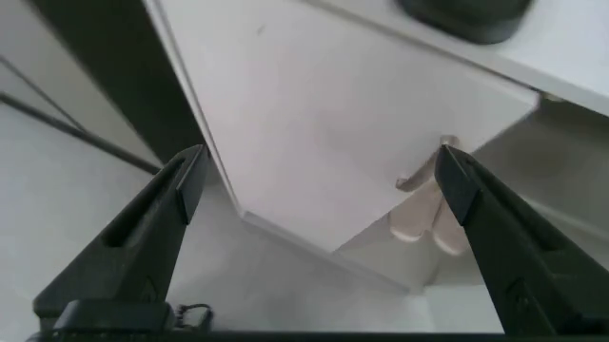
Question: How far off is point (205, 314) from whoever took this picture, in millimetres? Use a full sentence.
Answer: Point (205, 314) has a depth from the camera of 750 millimetres.

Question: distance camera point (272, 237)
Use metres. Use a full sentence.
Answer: From the viewpoint of this photo, point (272, 237) is 0.852 metres away.

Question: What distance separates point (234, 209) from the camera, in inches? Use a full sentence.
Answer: From the viewpoint of this photo, point (234, 209) is 34.0 inches away.

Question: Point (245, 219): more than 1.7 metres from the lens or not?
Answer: No.

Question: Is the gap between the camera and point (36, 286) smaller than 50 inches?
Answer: Yes.

